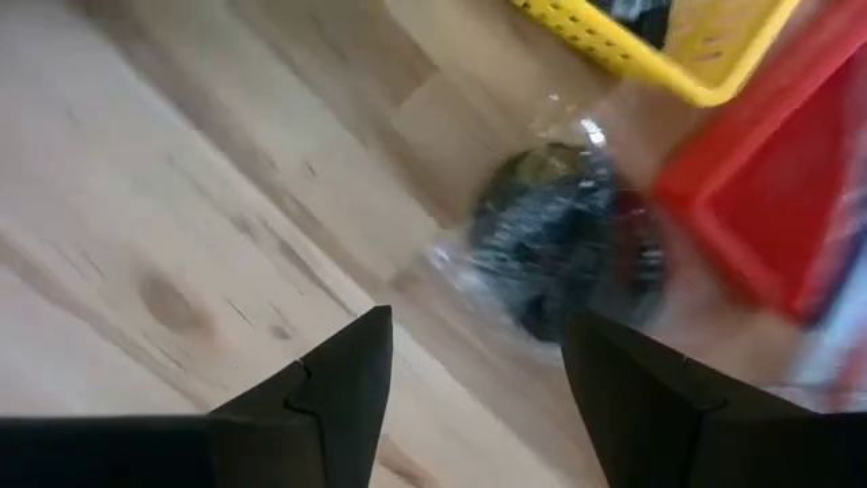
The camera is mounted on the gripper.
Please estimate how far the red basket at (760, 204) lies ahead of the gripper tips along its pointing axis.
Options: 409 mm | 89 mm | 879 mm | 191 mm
89 mm
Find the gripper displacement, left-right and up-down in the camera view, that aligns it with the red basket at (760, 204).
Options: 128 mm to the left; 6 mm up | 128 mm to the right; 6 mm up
128 mm to the right; 6 mm up
